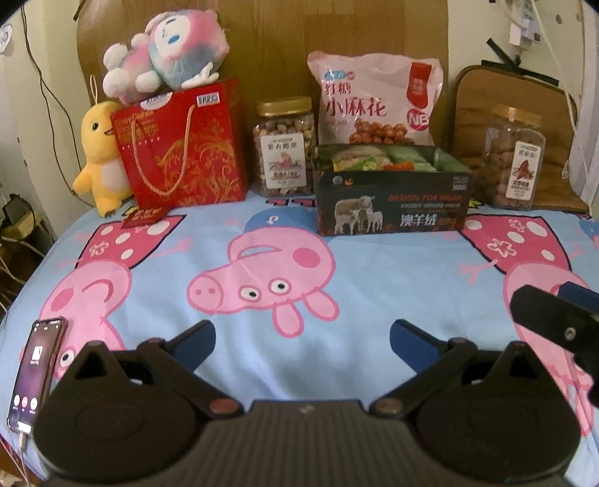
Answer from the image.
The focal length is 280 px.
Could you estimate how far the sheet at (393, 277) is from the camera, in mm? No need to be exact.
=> ~280mm
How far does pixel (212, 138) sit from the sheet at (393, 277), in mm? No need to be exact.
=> ~316mm
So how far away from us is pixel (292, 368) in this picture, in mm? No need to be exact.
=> ~209mm
